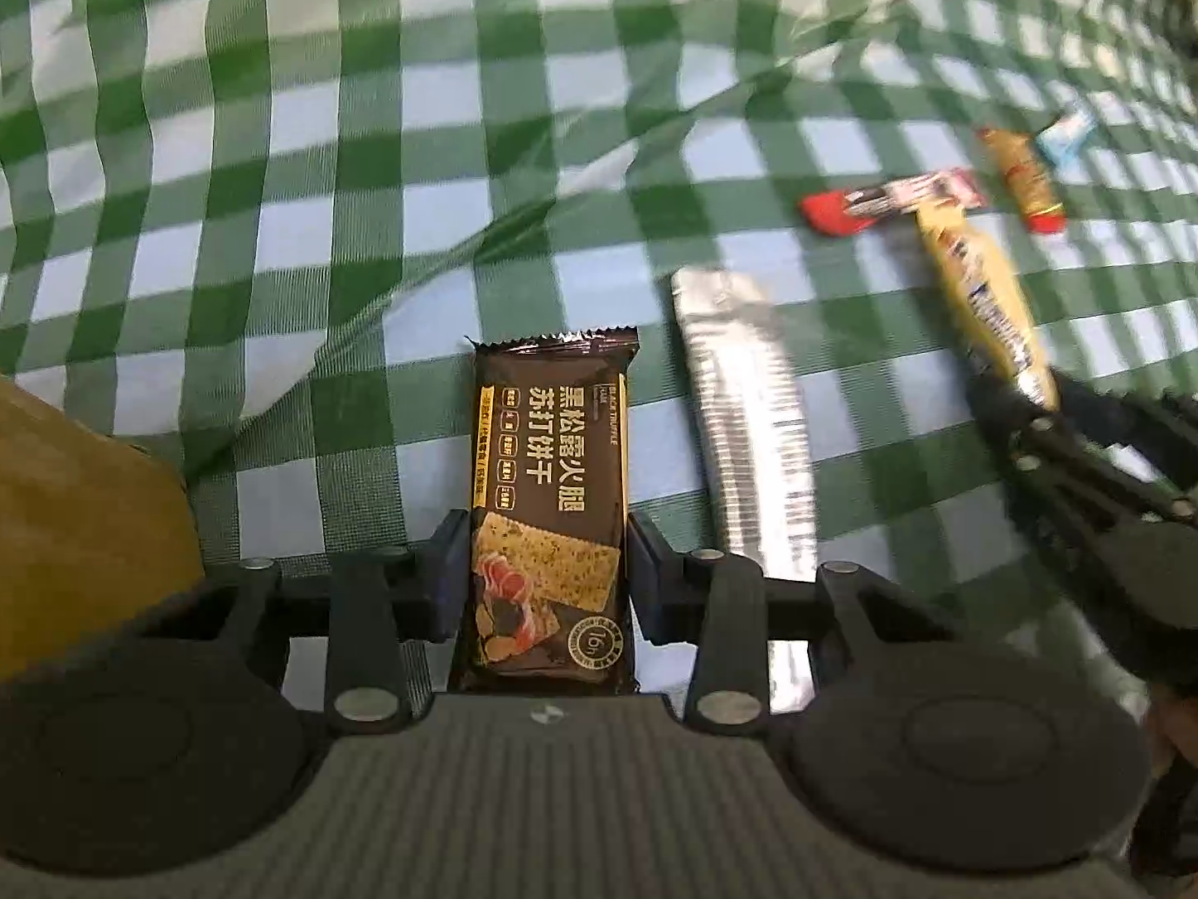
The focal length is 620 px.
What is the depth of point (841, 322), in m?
0.207
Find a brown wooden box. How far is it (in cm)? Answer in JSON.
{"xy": [31, 510], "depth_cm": 9.5}
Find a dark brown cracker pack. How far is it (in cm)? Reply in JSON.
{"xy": [552, 476], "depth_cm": 15.1}
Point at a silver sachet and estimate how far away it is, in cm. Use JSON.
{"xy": [746, 420], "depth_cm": 18.5}
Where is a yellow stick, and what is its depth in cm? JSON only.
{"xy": [978, 296], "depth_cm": 18.8}
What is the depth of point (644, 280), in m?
0.209
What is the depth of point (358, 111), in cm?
22.8
